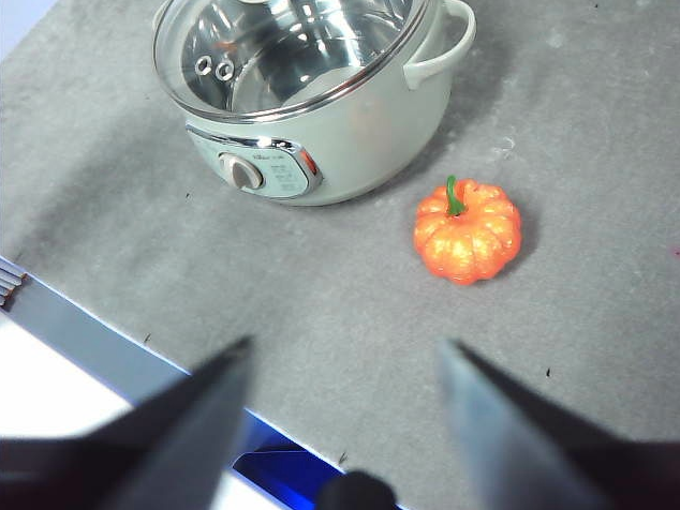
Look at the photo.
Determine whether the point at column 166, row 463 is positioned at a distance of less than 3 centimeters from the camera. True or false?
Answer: False.
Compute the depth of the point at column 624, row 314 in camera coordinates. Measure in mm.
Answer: 348 millimeters.
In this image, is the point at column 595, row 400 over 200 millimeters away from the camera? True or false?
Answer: True.
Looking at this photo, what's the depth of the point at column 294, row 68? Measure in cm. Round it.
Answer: 53 centimeters.
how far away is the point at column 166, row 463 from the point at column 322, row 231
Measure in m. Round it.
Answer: 0.38 meters.
